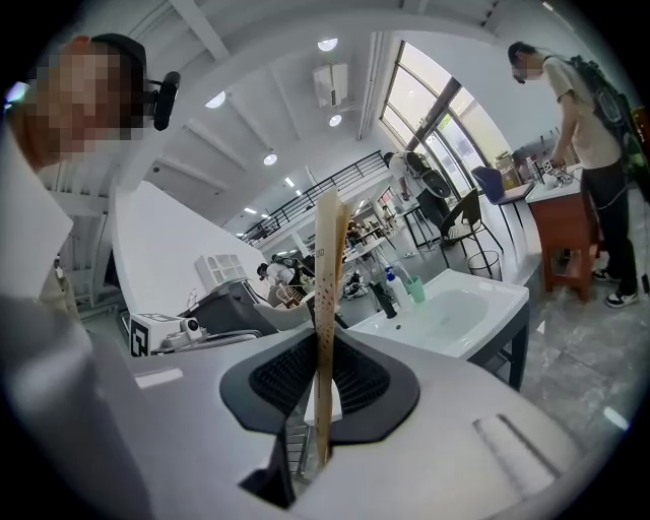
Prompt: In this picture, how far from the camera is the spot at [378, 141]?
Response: ~5.46 m

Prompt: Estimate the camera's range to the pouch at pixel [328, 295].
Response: ~0.10 m

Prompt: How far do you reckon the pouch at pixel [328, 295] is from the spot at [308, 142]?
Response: ~6.87 m

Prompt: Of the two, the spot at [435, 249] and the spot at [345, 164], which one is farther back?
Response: the spot at [345, 164]

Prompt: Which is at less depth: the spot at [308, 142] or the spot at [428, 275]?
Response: the spot at [428, 275]

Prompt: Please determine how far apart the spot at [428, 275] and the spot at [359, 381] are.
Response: ~1.94 m

